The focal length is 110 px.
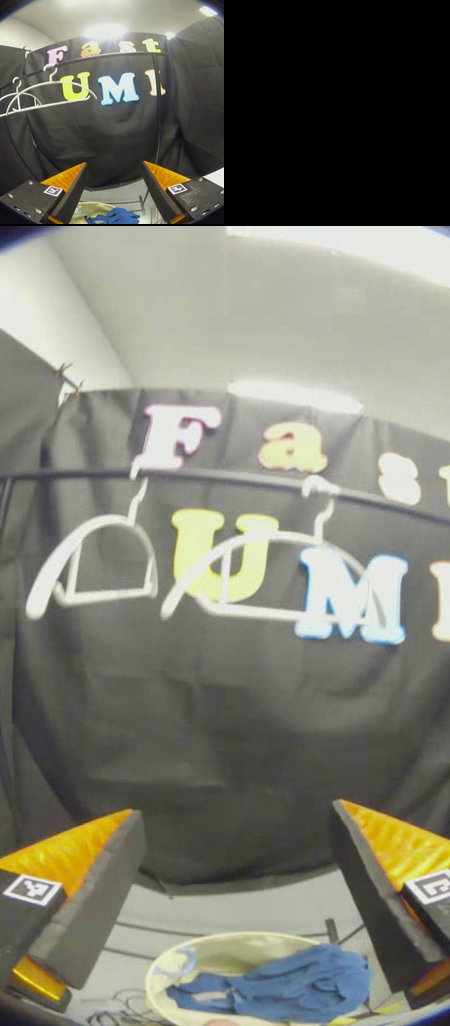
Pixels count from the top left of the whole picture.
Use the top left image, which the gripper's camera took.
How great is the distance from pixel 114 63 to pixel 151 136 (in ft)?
3.220

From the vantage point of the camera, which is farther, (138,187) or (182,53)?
(138,187)

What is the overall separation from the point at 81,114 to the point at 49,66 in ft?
2.462

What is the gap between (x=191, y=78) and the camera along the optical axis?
2.540 feet

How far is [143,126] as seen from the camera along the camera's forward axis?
108.6cm

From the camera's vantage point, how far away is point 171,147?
115.7 cm

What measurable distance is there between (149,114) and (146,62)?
0.650 meters

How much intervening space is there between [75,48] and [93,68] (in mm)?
409

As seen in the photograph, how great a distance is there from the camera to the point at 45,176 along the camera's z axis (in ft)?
3.042

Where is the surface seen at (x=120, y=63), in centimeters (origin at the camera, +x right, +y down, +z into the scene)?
(9.0, -59.0, 106.5)

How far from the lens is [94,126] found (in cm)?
107.3

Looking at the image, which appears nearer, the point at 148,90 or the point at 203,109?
the point at 203,109

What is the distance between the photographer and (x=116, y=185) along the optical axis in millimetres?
1061

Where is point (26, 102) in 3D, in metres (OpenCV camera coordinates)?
(-0.999, -0.134, 0.987)

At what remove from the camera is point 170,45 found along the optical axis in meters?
0.923

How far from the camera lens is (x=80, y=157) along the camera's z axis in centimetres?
108.2
